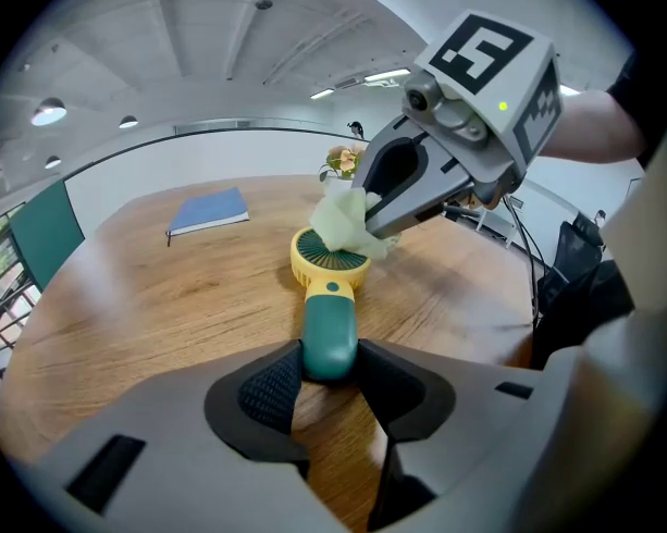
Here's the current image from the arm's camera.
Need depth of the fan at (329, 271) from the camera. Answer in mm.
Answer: 121mm.
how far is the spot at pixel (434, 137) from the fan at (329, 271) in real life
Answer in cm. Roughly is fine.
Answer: That's roughly 13cm.
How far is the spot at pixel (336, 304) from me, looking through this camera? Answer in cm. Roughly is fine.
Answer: It's 11cm away.
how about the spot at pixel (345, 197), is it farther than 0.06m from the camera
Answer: yes
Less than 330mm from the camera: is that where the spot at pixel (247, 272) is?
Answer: yes
